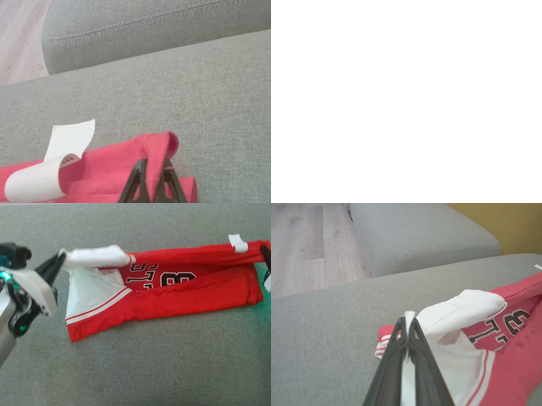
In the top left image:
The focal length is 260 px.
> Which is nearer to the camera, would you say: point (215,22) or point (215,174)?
point (215,174)
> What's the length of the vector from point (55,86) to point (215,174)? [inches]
approximately 8.5 inches
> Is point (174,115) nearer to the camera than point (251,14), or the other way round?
point (174,115)
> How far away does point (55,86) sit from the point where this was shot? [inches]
approximately 12.0 inches
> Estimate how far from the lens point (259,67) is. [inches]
approximately 8.4 inches
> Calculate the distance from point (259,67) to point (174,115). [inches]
approximately 3.2 inches
